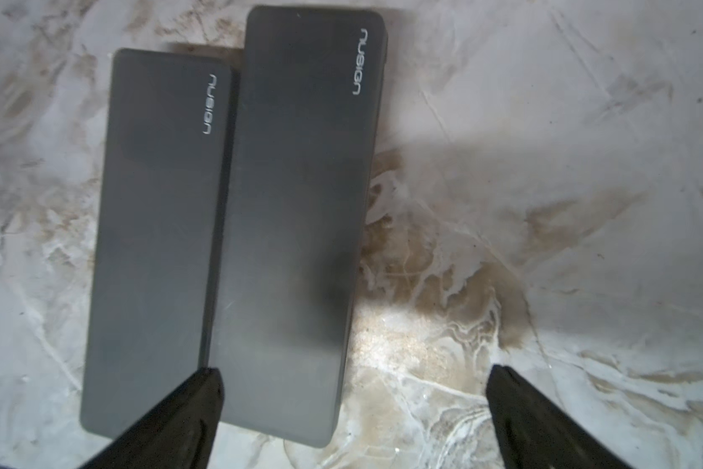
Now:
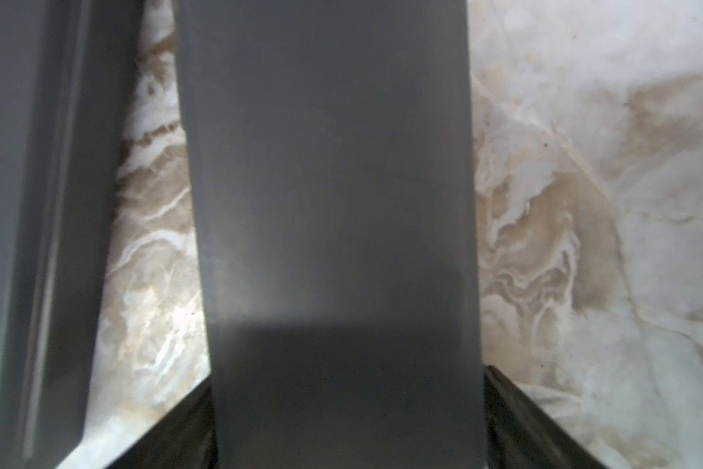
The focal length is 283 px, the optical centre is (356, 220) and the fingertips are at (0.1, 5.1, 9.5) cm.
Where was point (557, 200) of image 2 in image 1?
[484, 279]
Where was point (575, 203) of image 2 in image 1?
[496, 281]
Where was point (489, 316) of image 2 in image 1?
[445, 350]
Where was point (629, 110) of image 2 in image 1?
[527, 224]
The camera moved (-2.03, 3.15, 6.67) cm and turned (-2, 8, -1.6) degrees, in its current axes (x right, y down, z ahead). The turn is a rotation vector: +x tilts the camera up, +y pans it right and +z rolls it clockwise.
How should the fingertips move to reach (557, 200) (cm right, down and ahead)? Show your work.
In image 1: (484, 279)
Lens distortion: small
Without the rotation = (484, 279) rotated by (2, -8, 1.6) degrees = (437, 269)
Disparity in x = 437 - 557 = -120 px
Pixels from centre = 437 - 356 = 81 px
Depth = (focal length · move right - pixels from centre · move ahead) / disparity = (283 · (-2.03) - 81 · 6.67) / (-120) = (-574.49 - 540.27) / (-120) = -1114.76 / (-120) = 9.3 cm
Right of the camera = (x - centre x) · depth / focal length = (557 - 356) · 9.3 / 283 = 6.6 cm
Down from the camera = (y - centre y) · depth / focal length = (200 - 220) · 9.3 / 283 = -0.7 cm
Offset = (right, down, depth) - fingertips = (6.6, -0.7, 9.3) - (0.1, 5.1, 9.5) = (6.5, -5.8, -0.2) cm
Between the fingers? no
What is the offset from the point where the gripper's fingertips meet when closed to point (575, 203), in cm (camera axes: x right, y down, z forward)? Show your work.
In image 1: (496, 281)
Lens distortion: small
Without the rotation = (496, 281) rotated by (2, -8, 1.6) degrees = (447, 271)
Disparity in x = 447 - 575 = -128 px
Pixels from centre = 447 - 356 = 91 px
Depth = (focal length · move right - pixels from centre · move ahead) / disparity = (283 · (-2.03) - 91 · 6.67) / (-128) = (-574.49 - 606.97) / (-128) = -1181.46 / (-128) = 9.2 cm
Right of the camera = (x - centre x) · depth / focal length = (575 - 356) · 9.2 / 283 = 7.1 cm
Down from the camera = (y - centre y) · depth / focal length = (203 - 220) · 9.2 / 283 = -0.6 cm
Offset = (right, down, depth) - fingertips = (7.1, -0.6, 9.2) - (0.1, 5.1, 9.5) = (7.0, -5.7, -0.3) cm
Between the fingers? no
